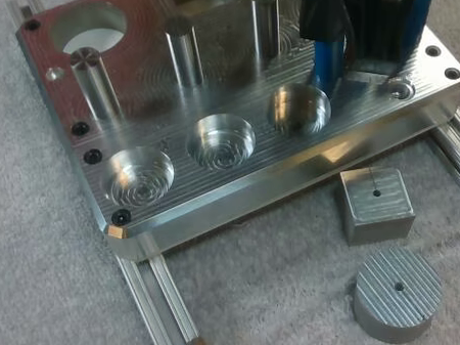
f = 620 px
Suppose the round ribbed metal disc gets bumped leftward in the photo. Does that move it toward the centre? yes
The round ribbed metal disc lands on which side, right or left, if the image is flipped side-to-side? left
